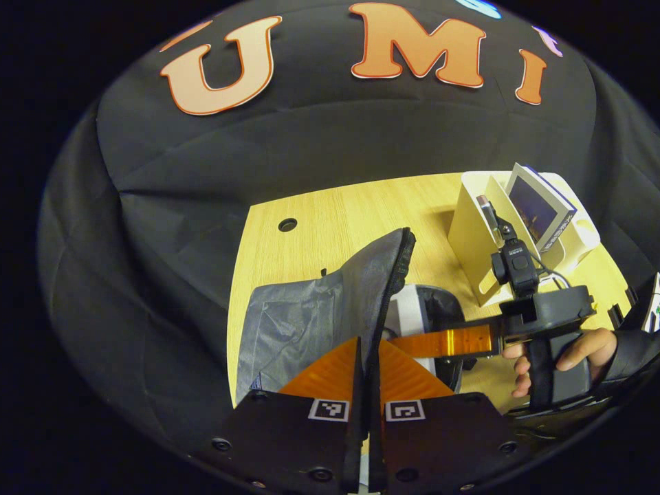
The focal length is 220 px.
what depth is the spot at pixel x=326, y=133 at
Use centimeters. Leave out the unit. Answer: 51.5
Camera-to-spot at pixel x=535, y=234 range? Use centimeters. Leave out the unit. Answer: 28.4
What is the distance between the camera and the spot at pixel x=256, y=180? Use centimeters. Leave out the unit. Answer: 62.8
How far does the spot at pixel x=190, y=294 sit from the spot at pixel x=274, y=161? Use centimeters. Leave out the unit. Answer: 68.1
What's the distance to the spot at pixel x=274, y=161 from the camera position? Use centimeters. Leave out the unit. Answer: 58.1
